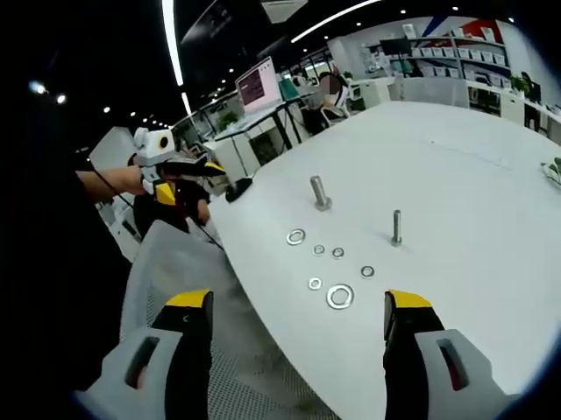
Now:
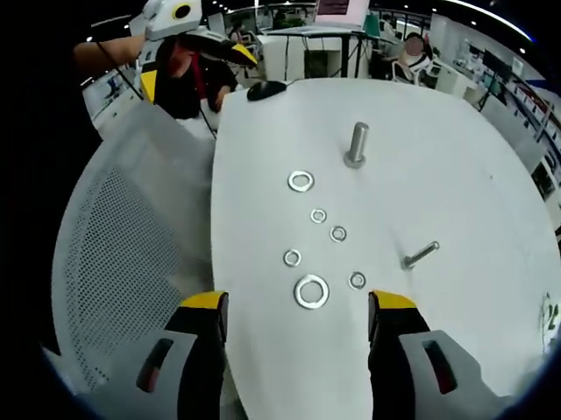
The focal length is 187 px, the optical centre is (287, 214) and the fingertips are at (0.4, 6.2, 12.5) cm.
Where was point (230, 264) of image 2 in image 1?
[274, 310]
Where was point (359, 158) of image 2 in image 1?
[326, 200]
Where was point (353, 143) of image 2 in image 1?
[316, 193]
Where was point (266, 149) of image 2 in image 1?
[261, 229]
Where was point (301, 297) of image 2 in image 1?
[334, 303]
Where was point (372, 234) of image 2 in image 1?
[360, 239]
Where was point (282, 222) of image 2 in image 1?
[297, 267]
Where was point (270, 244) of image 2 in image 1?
[295, 284]
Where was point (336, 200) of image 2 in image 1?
[325, 234]
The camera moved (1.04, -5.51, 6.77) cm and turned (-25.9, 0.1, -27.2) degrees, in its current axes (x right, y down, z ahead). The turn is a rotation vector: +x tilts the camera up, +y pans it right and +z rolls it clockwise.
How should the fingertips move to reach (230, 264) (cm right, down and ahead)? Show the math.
In image 1: (274, 310)
Lens distortion: too large to triangulate
Depth: about 19.3 cm
Right of the camera: about -6.1 cm
Down from the camera: about 5.5 cm
From the fingertips = (right, down, depth) - fingertips = (-6.1, 5.5, 19.3) - (0.4, 6.2, 12.5) = (-6.5, -0.7, 6.8) cm
Between the fingers? no
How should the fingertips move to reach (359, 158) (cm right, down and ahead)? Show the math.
In image 1: (326, 200)
Lens distortion: too large to triangulate
Depth: about 23.9 cm
Right of the camera: about 10.1 cm
Down from the camera: about -7.8 cm
From the fingertips = (right, down, depth) - fingertips = (10.1, -7.8, 23.9) - (0.4, 6.2, 12.5) = (9.7, -14.0, 11.4) cm
Between the fingers? no
